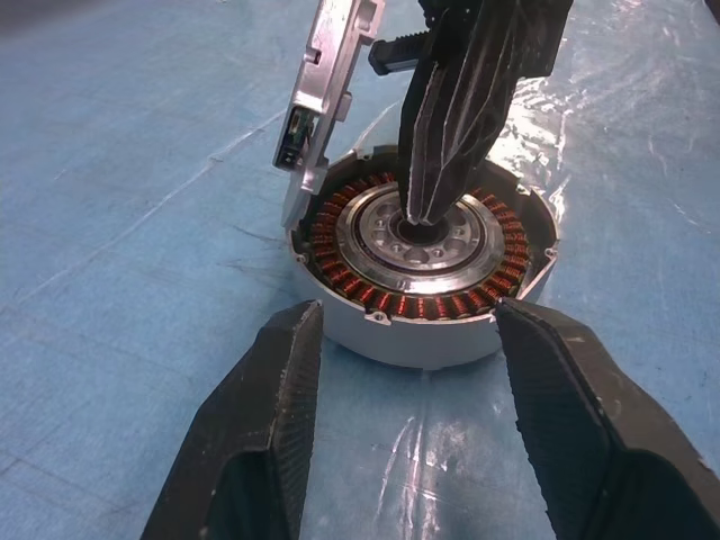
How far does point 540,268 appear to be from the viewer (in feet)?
0.485

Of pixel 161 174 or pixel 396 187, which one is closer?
pixel 396 187

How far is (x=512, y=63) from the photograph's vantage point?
130 mm

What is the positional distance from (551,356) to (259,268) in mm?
129

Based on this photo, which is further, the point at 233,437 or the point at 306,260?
the point at 306,260

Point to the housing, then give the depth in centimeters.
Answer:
(433, 339), 13.4 centimeters

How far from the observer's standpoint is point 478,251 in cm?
15.4

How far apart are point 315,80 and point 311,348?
0.065m

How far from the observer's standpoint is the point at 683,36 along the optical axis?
36.2cm

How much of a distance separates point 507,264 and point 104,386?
0.139 m

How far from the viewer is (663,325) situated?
0.156 metres

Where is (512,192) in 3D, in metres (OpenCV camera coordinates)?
(0.058, -0.031, 0.172)

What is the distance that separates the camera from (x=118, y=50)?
1.088 feet

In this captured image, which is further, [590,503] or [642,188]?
[642,188]

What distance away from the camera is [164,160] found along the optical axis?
9.13 inches

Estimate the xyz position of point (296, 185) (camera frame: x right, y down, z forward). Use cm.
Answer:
(-2.0, -2.6, 13.2)

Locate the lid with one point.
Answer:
(332, 90)

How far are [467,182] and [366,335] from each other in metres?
0.057

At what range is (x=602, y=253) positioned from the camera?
7.08 inches
